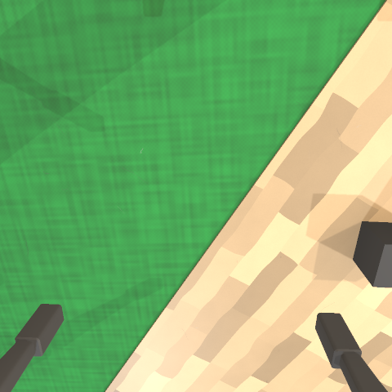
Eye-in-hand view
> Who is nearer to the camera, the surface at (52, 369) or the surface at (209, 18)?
The surface at (209, 18)
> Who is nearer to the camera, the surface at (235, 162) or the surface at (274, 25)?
The surface at (274, 25)
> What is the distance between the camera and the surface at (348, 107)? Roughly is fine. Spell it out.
Nineteen centimetres
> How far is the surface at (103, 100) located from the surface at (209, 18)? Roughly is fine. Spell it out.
Eight centimetres
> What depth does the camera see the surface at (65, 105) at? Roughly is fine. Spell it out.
Nineteen centimetres
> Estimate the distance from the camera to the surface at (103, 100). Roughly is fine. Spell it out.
Nineteen centimetres
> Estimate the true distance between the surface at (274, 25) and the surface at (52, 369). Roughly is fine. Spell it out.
Thirty-two centimetres
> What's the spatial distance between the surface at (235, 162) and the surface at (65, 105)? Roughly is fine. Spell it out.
Eleven centimetres
